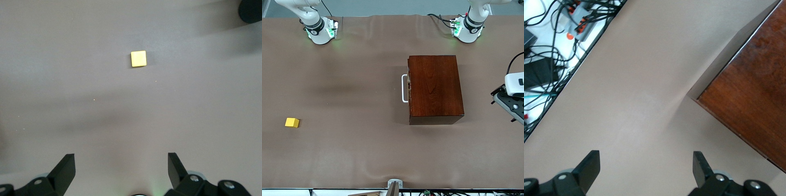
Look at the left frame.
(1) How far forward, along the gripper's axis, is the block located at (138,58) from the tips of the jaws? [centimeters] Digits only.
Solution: 39
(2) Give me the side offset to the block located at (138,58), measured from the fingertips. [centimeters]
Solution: right by 4
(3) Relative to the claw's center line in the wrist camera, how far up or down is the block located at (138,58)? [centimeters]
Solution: up by 15
